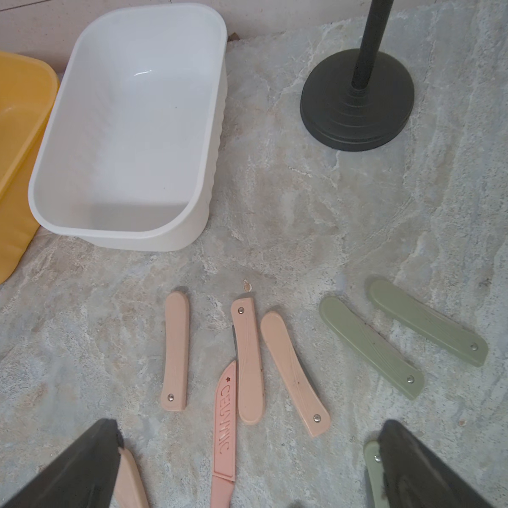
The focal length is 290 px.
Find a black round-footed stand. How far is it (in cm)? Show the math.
Pixel: (357, 101)
Edge pixels: (335, 53), (409, 116)
Size in pixels = √((409 − 335)² + (116 − 53)²) = 97 px
Real size ≈ 10.8 cm
Distance = focal length × real size / size in pixels = 290 × 10.8 / 97 = 32.3 cm
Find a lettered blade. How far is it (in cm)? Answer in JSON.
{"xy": [225, 426], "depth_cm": 24.5}
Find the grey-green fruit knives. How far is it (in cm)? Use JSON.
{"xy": [370, 347], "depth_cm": 24.0}
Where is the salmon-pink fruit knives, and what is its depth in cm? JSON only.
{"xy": [176, 352], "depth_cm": 26.4}
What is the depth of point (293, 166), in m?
0.31
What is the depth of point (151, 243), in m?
0.25
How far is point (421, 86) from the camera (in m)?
0.32
